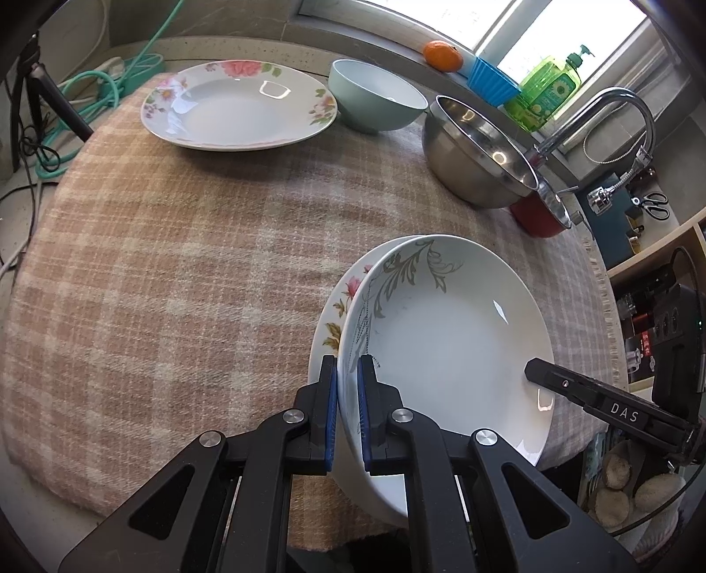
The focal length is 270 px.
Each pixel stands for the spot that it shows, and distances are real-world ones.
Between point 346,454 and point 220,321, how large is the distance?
0.326 feet

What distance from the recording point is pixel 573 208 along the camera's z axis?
0.526m

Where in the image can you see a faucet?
(616, 94)

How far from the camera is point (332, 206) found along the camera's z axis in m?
0.199

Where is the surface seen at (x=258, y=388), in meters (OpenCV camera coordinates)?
(-0.050, 0.053, 0.139)

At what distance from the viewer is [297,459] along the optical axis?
6.5cm

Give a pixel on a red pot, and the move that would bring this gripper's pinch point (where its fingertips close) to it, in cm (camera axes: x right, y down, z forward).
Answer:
(538, 221), offset (24.2, -12.6, 14.3)

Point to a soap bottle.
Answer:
(547, 88)

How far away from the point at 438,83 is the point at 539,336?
45.2 centimetres

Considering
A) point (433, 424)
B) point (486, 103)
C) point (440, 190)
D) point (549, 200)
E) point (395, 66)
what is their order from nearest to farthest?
1. point (433, 424)
2. point (440, 190)
3. point (549, 200)
4. point (395, 66)
5. point (486, 103)

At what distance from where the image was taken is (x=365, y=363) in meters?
0.113

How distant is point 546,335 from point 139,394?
0.285 meters

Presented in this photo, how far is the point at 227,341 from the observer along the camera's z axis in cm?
14.2

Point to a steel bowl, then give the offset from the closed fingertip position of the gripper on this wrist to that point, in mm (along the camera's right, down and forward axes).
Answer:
(477, 154), offset (110, -153, 61)

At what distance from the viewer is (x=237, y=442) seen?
69 millimetres

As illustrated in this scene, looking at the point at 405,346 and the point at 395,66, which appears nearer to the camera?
the point at 405,346

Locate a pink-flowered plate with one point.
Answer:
(340, 309)

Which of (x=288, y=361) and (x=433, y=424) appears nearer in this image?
(x=433, y=424)

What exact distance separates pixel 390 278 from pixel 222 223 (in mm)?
116

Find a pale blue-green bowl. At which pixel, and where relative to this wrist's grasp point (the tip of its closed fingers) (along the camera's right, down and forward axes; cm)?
[375, 97], offset (2.5, -20.8, 6.4)

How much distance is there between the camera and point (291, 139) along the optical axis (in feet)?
0.562

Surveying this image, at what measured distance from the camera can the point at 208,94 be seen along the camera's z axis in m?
0.192

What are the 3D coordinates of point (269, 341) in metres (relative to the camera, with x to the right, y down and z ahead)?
(-0.046, 0.028, 0.151)
